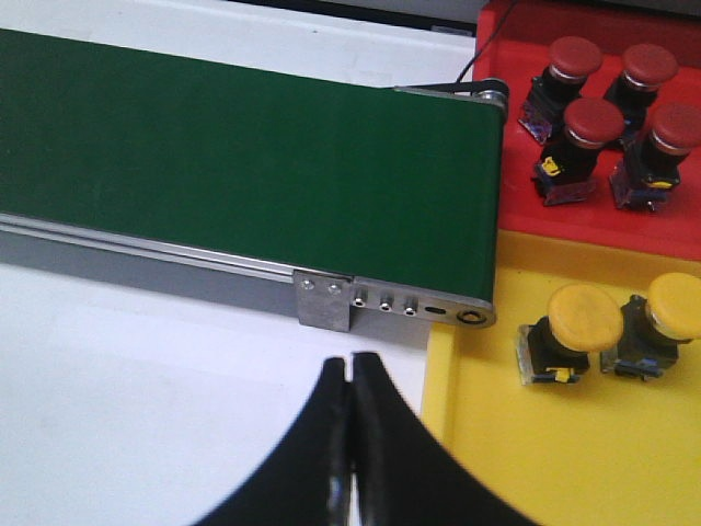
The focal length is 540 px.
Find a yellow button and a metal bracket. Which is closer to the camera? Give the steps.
Yellow button: pixel (585, 317), depth ≈ 27.7 cm
Metal bracket: pixel (322, 293), depth ≈ 31.2 cm
Comparison: 27.7 < 31.2
Answer: yellow button
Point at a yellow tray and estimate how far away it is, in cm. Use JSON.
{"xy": [602, 449], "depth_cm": 31.7}
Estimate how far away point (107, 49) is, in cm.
38.6
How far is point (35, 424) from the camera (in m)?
0.319
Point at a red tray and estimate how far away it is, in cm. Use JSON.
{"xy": [515, 57], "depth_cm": 49.8}
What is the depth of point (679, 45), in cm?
47.8
